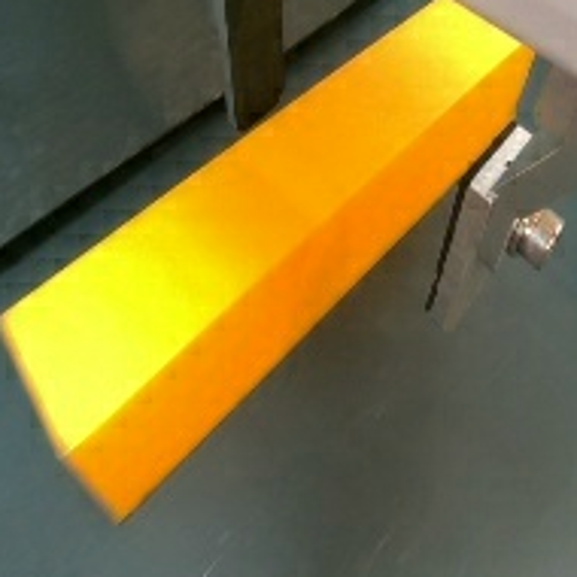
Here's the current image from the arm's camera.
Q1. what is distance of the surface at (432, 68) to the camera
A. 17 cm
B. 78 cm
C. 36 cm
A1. A.

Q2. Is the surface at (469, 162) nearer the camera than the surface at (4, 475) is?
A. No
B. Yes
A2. A.

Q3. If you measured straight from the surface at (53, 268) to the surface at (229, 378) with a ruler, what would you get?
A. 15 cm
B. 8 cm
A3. B.

